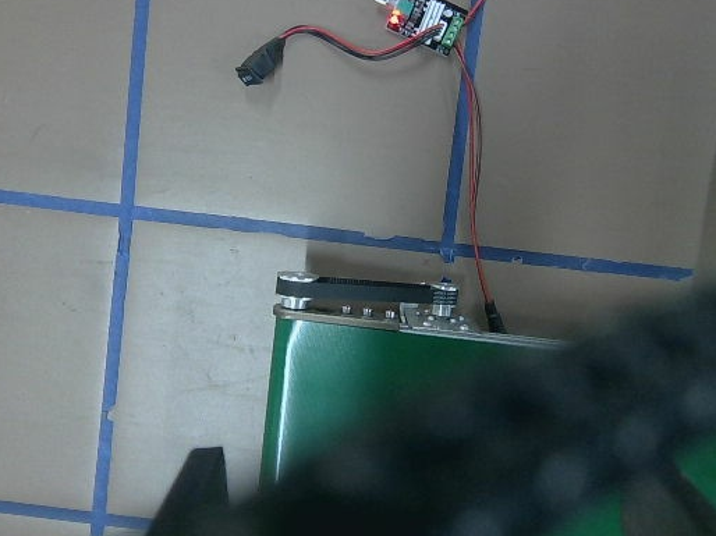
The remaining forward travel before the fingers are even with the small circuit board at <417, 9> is 13 in.
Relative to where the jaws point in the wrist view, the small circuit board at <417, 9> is 7 in up.
